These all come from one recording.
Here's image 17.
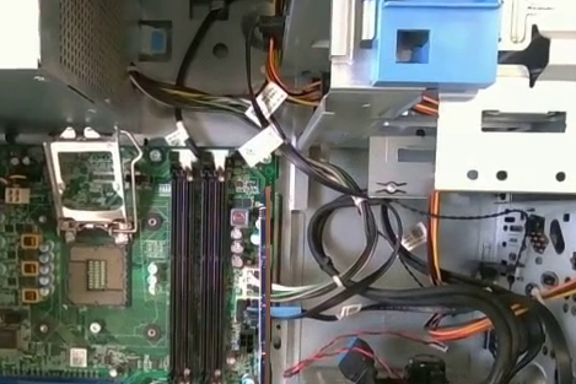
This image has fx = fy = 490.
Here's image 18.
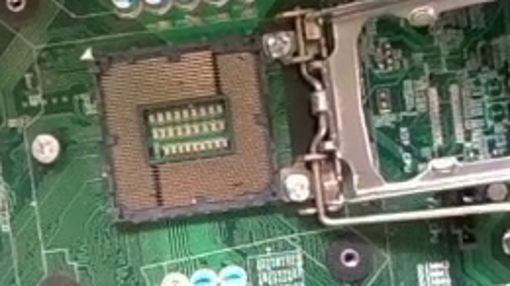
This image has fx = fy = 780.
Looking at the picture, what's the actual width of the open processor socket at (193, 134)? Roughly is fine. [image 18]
4 cm.
